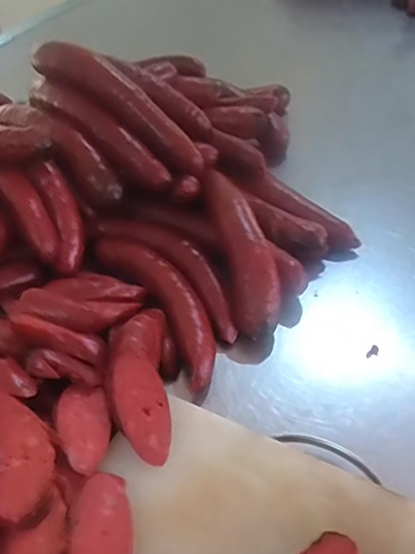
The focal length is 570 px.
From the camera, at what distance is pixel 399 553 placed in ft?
1.22

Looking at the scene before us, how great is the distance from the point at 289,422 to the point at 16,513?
0.750ft

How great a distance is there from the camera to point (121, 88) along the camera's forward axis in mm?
624

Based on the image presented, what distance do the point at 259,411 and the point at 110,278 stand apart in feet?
0.70

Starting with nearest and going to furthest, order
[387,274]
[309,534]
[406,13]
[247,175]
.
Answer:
[309,534] → [387,274] → [247,175] → [406,13]

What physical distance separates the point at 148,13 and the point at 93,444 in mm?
1534

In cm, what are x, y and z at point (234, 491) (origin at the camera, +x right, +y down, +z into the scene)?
(1.9, 15.1, 40.0)

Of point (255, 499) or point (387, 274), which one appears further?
point (387, 274)

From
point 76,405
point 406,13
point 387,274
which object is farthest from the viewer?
point 406,13

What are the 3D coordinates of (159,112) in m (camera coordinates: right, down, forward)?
(-0.053, -0.182, 0.629)

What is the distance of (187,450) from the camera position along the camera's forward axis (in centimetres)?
42.1

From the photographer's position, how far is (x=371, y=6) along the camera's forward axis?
49.62 inches

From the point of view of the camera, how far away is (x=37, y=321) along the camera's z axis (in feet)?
1.56

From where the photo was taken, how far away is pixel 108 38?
1.80 meters

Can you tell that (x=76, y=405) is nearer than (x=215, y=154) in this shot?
Yes

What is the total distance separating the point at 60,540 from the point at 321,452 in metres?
0.21

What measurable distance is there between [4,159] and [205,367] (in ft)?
1.00

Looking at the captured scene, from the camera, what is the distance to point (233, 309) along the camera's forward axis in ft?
1.77

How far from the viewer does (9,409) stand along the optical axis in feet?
1.35

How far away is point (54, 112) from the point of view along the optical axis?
65.8cm

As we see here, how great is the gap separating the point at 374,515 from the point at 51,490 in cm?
21.9

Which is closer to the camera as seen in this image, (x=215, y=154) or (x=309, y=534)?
(x=309, y=534)

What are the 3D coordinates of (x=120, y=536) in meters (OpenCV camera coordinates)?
(-0.058, 0.173, 0.373)
